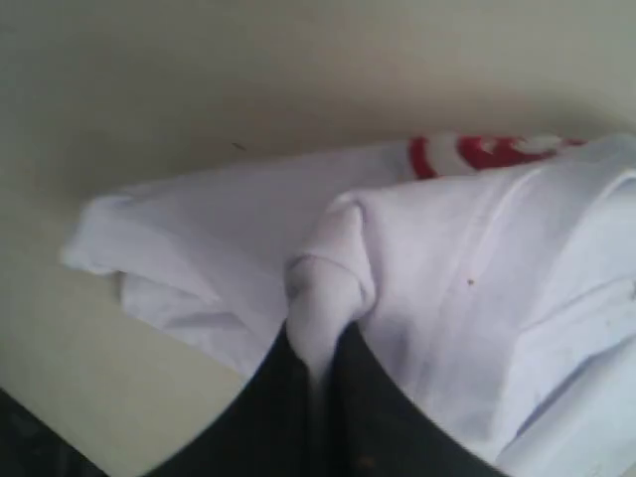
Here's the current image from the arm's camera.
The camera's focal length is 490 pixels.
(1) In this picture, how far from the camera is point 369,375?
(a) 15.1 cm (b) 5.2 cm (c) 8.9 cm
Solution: c
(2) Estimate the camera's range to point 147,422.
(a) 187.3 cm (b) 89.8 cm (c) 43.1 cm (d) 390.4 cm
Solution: c
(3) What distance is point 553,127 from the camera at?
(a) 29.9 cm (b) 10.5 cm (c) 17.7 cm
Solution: a
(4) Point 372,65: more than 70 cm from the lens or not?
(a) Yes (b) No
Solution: b
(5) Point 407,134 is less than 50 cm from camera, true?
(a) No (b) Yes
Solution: b
